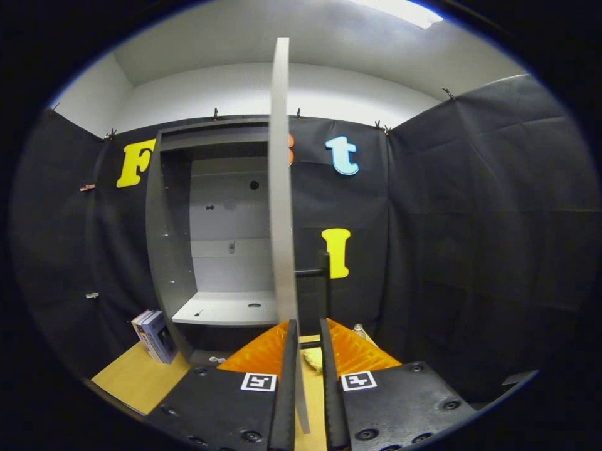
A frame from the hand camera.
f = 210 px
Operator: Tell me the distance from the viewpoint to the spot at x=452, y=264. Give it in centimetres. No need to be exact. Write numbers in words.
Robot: seventy-two centimetres
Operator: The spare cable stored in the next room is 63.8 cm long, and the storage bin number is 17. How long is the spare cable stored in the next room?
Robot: The spare cable is 63.8 cm long.
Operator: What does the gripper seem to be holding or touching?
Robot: The cabinet door's dark handle, it seems.
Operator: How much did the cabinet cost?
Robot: The photo doesn't show what the cabinet cost, so I can't tell.
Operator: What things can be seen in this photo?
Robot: There is an open grey cabinet, colourful letters on black curtains, some books, a wooden tabletop and a gripper with orange fingers.
